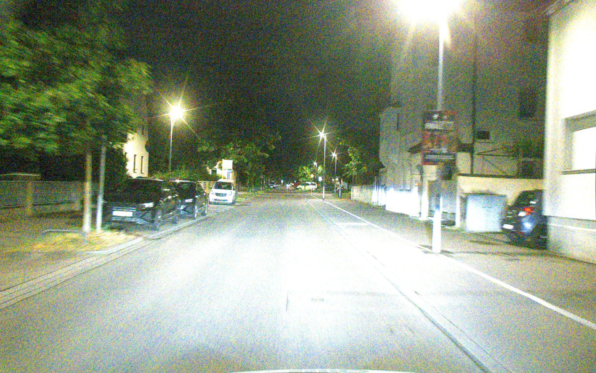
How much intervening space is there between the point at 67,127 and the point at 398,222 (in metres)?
13.0

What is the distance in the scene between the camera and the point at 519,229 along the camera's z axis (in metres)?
13.1

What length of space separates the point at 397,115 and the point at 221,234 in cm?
1621

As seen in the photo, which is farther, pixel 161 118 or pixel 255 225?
pixel 161 118

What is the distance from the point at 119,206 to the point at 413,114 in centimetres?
1612

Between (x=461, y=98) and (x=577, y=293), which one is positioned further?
(x=461, y=98)

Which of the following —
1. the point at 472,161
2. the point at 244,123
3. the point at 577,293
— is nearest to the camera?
the point at 577,293

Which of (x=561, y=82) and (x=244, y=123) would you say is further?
(x=244, y=123)

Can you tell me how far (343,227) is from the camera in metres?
17.7

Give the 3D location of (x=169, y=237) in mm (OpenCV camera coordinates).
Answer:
(-3617, 1405, 13563)

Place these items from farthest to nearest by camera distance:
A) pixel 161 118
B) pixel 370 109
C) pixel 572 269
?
pixel 370 109 > pixel 161 118 > pixel 572 269

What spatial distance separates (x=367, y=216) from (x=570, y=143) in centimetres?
1304

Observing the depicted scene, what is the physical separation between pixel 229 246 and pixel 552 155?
7.82 m

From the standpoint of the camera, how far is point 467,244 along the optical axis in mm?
12736

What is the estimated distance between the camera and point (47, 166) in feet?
87.6

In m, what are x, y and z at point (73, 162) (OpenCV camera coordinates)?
(-11.03, -0.97, 24.08)

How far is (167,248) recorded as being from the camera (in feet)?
37.3

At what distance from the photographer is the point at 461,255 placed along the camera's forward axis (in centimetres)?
1059

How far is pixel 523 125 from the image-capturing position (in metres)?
22.0

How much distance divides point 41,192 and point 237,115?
2774cm

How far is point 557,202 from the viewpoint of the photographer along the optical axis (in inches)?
450

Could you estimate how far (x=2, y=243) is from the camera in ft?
36.2

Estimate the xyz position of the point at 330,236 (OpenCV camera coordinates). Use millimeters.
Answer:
(815, 1506, 14869)
